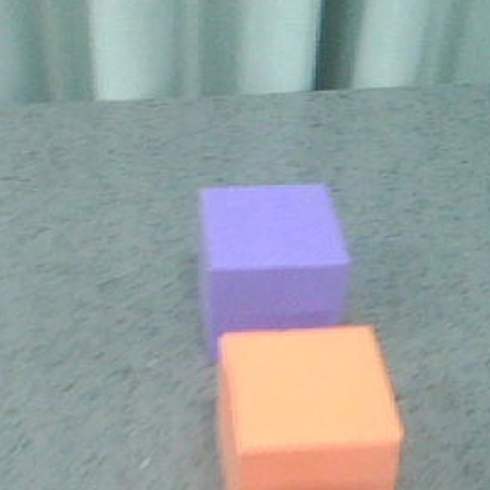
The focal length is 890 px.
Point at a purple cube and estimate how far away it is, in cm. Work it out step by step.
Location: (274, 260)
Endpoints: (201, 273), (349, 266)
Apparent span = sqrt((349 - 201)^2 + (273 - 266)^2) = 148 px
True span: about 6.4 cm
Depth = focal length * true span / apparent span = 890 * 6.4 / 148 = 38.5 cm
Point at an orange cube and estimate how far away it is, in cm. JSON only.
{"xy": [307, 414], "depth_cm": 32.2}
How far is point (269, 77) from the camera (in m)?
0.594
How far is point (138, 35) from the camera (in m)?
0.562
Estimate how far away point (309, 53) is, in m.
0.581
